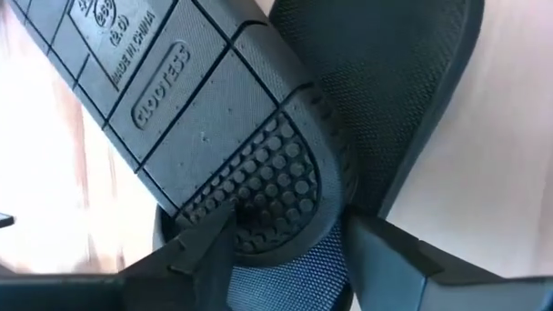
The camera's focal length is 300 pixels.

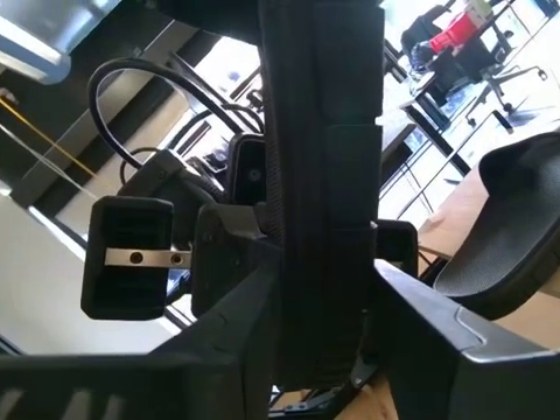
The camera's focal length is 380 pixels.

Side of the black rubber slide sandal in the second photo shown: right.
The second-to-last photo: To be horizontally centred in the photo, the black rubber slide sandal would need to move right.
